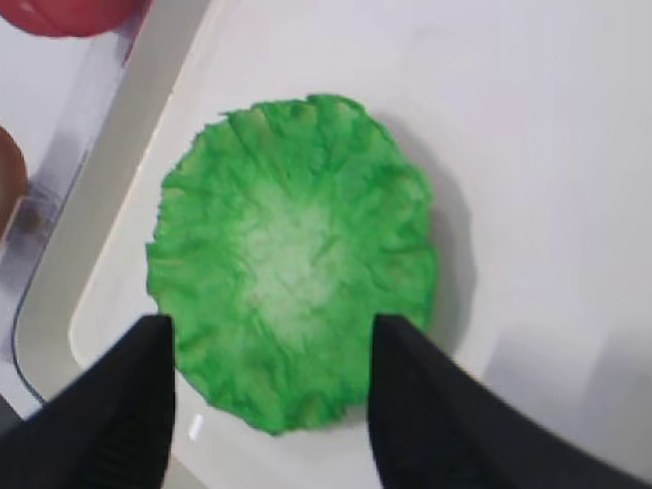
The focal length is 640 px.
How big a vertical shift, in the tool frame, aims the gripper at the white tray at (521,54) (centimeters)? up by 4.1
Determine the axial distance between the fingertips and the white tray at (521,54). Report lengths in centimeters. 11.3
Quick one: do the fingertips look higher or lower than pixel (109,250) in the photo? lower
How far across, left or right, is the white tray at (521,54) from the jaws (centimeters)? right by 8.2
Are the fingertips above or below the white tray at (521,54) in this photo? below
